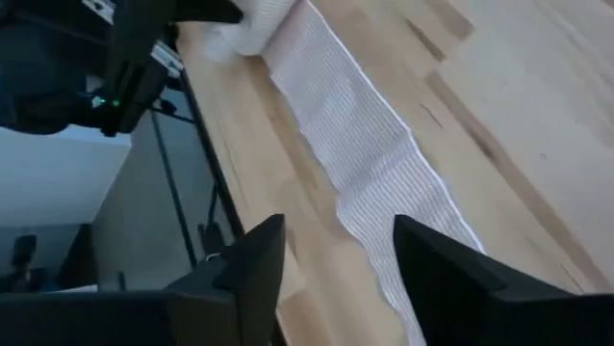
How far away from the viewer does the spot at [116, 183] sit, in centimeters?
289.3
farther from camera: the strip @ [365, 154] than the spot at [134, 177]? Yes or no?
No.
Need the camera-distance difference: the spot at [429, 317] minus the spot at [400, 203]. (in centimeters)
-13.6
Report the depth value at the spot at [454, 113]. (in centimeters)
19.9
